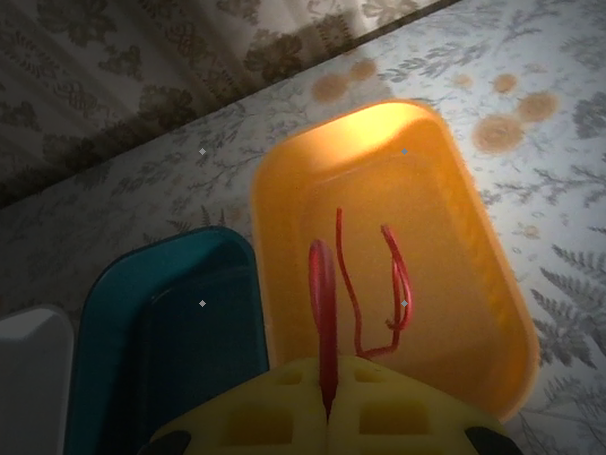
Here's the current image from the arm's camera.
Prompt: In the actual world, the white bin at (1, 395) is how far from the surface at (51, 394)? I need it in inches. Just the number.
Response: 2.5

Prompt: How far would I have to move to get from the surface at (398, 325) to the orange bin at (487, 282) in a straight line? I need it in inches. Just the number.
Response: 2.9

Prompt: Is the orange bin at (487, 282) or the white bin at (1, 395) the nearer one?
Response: orange bin

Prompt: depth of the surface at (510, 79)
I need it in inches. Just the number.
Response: 15.2

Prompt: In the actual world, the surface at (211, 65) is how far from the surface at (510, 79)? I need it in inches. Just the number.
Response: 12.1

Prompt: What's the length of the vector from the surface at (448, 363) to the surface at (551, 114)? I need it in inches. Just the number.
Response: 8.8

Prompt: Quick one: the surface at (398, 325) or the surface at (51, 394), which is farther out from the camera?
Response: surface at (51, 394)

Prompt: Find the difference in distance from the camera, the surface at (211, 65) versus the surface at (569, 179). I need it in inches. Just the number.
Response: 5.9

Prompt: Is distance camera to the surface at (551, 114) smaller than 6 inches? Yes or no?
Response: no

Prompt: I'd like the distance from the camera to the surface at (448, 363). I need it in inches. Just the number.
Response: 12.2

